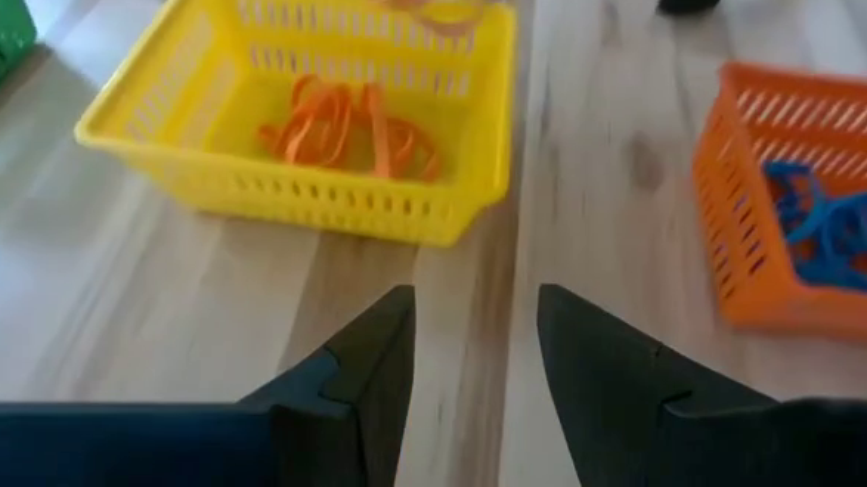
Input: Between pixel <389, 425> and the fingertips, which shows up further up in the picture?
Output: In the picture, the fingertips appear further up.
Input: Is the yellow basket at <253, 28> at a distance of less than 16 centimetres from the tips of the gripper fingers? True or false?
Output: false
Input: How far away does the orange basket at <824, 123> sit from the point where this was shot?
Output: I'd estimate 22.2 centimetres.
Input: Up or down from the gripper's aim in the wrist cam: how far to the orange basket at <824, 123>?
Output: Target offset 2.5 centimetres up.
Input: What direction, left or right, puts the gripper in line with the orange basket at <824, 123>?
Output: right
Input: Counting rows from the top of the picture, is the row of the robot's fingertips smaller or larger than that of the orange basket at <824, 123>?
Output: The row number is larger for the robot's fingertips.
